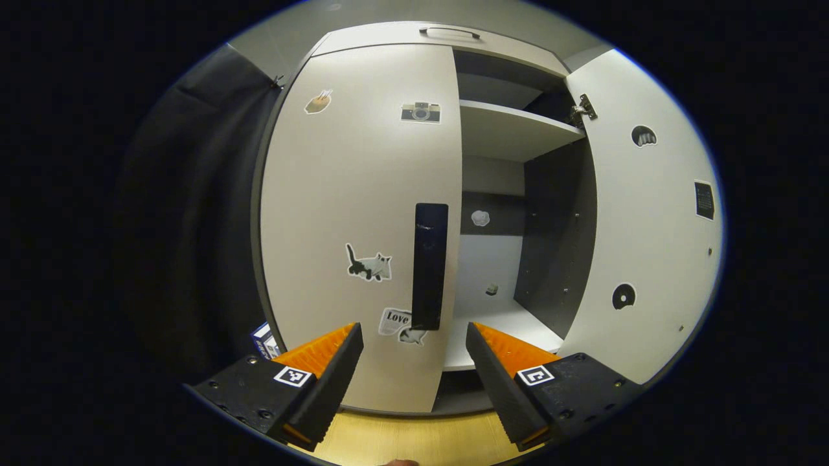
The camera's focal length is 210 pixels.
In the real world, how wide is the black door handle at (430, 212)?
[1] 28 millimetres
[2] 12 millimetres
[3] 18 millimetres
1
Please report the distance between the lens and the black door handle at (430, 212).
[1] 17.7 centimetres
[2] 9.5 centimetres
1
